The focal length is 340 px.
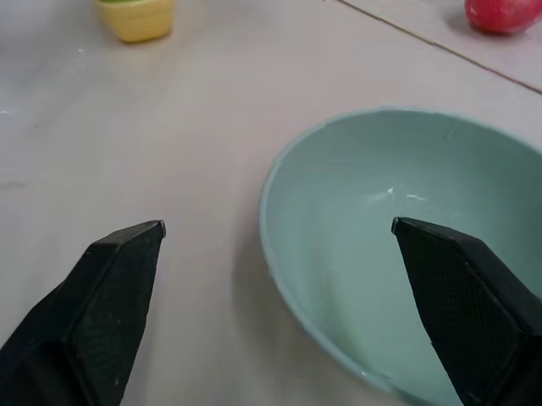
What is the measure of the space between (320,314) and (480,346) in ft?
0.280

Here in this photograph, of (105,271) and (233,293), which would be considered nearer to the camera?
(105,271)

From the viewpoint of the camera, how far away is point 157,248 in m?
0.098

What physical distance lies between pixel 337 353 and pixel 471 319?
2.18 inches

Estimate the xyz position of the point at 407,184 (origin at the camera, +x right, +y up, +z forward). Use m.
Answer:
(0.078, 0.010, 0.184)

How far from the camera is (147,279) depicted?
0.286 feet

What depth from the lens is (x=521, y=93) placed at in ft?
0.874

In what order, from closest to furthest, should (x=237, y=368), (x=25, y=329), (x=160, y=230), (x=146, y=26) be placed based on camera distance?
(x=25, y=329)
(x=160, y=230)
(x=237, y=368)
(x=146, y=26)

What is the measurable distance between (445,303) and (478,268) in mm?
13

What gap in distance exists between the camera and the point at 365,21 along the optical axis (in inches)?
14.01

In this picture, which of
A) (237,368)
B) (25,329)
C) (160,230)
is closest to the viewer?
(25,329)

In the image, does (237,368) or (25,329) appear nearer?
(25,329)

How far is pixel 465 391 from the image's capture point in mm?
68

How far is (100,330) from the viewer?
62 mm

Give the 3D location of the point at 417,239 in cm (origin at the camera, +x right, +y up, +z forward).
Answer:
(4.1, -1.0, 9.0)

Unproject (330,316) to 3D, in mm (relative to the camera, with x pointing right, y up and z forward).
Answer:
(28, -49, 144)

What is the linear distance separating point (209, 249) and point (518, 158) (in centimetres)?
15.7

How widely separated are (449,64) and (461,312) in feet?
0.982

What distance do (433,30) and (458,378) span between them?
37.1cm

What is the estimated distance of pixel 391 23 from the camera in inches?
13.98

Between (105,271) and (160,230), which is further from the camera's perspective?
(160,230)

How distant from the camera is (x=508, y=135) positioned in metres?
0.154

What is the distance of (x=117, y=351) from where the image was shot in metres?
0.067
